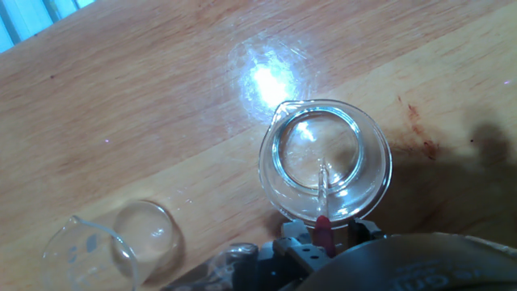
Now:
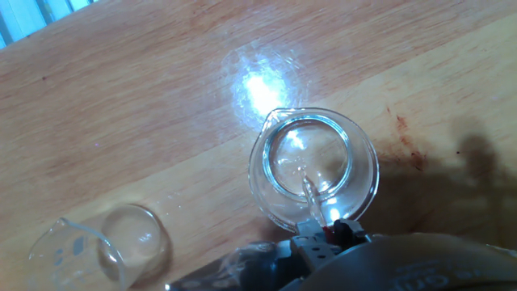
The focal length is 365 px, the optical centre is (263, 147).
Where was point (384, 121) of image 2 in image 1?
[395, 111]
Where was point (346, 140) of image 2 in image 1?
[356, 131]
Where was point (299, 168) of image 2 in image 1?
[309, 160]
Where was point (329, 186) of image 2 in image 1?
[341, 178]
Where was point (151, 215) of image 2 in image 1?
[162, 210]
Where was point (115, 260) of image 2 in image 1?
[128, 256]
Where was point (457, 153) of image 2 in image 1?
[471, 141]
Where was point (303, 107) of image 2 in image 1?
[312, 99]
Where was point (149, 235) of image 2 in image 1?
[161, 230]
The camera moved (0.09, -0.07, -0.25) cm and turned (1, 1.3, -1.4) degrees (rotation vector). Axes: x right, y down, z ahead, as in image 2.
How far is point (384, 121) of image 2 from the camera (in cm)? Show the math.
In image 1: (395, 111)
Lens distortion: small
With the camera's turn undone = (395, 111) rotated by (-1, -1.3, 1.4) degrees = (386, 121)
Disparity in x = 386 - 384 = 2 px, too small to triangulate
Estimated depth: about 32.2 cm
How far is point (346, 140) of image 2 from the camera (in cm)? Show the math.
In image 1: (356, 131)
Lens distortion: small
With the camera's turn undone = (356, 131) rotated by (-1, -1.3, 1.4) degrees = (347, 140)
Disparity in x = 347 - 346 = 1 px, too small to triangulate
Estimated depth: about 31.5 cm
